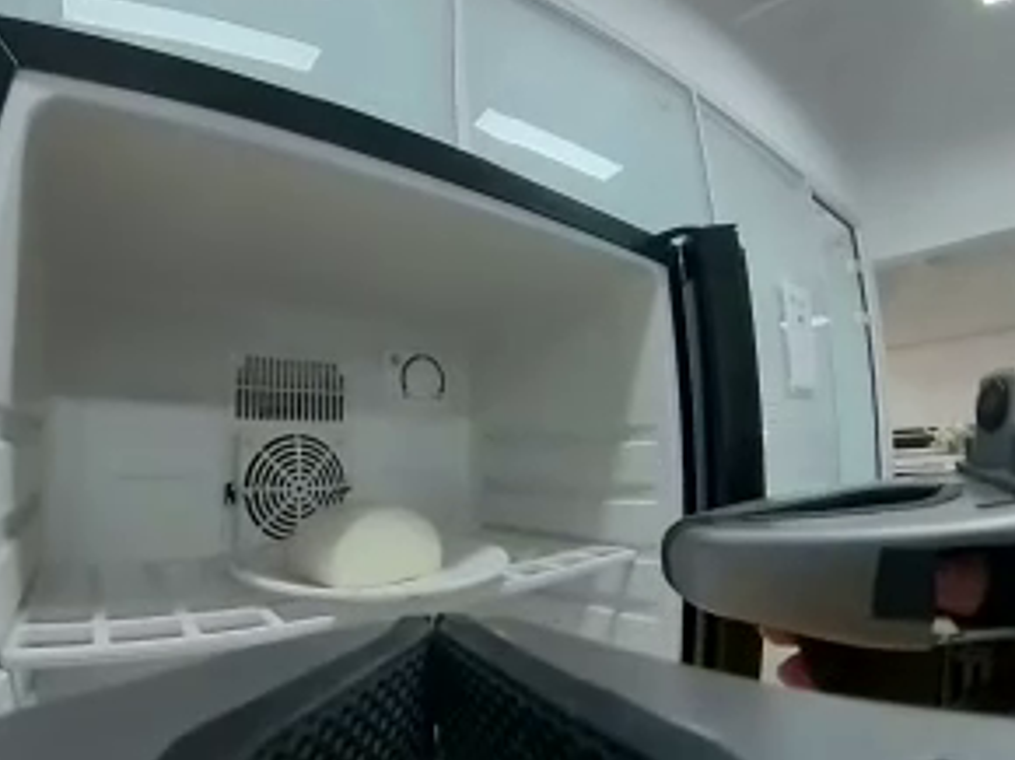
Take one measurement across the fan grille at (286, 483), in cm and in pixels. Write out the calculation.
Actual size ≈ 7.4 cm
Opposite edges: (245, 514), (330, 451)
Size in pixels = sqrt((330 - 245)^2 + (514 - 451)^2) = 106 px
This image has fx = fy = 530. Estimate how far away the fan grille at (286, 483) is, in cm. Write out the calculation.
Depth = focal length * actual size / size in pixels = 530 * 7.4 / 106 = 37.0 cm
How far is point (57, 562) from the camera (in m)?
0.271
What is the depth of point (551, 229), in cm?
27.0
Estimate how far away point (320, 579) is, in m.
0.234
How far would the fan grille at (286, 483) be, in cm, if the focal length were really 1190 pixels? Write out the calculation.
Depth = focal length * actual size / size in pixels = 1190 * 7.4 / 106 = 83.1 cm
